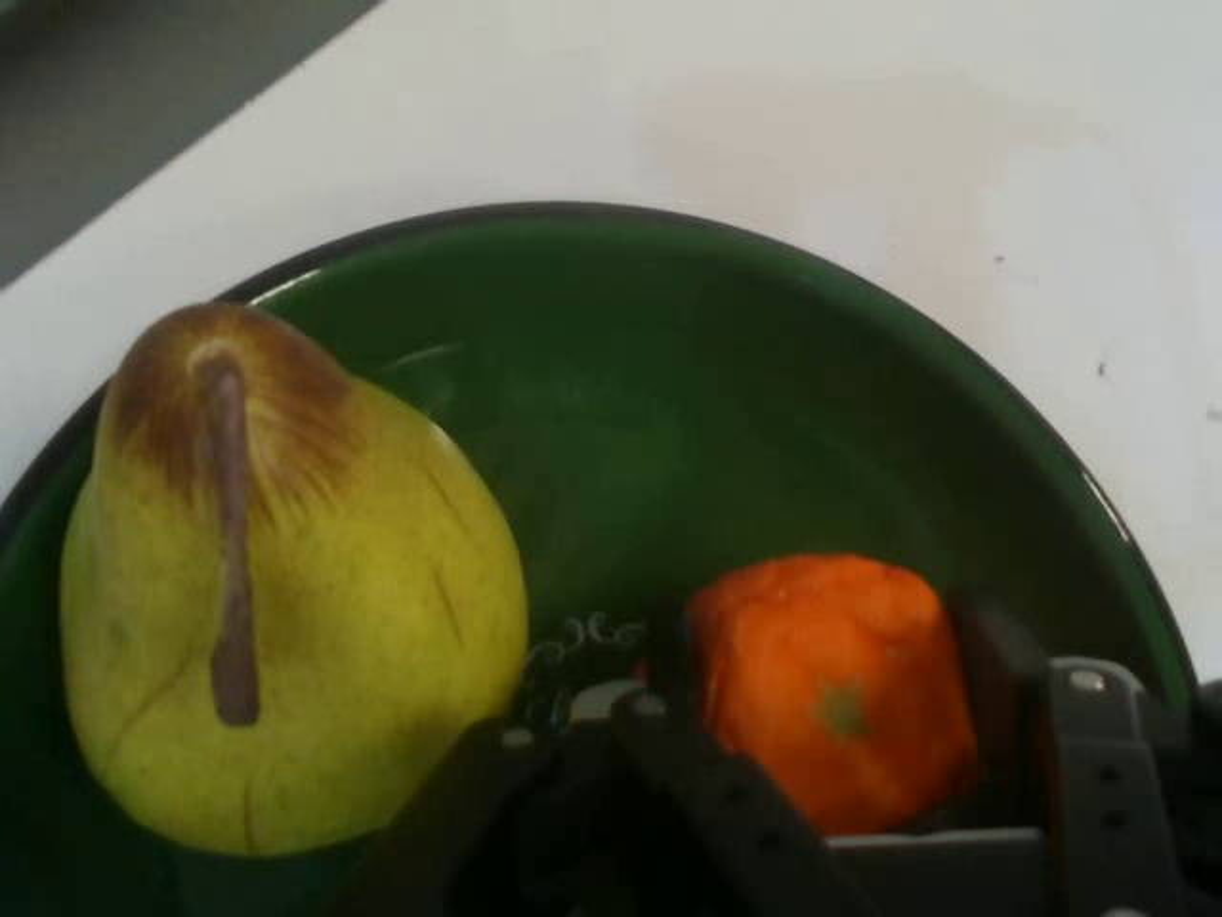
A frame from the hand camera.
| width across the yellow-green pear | 2.9 in. |
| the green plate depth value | 9.9 in. |
